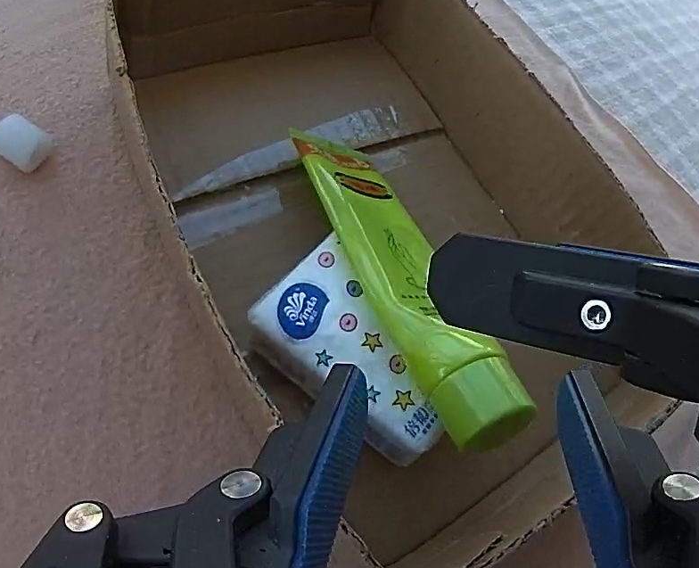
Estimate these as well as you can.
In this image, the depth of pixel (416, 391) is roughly 7.0 inches.
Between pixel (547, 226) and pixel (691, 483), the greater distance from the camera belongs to pixel (547, 226).
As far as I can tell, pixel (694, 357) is 2.5 inches from the camera.
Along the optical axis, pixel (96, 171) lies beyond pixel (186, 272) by 2.8 inches.
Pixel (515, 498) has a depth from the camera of 7.2 inches.
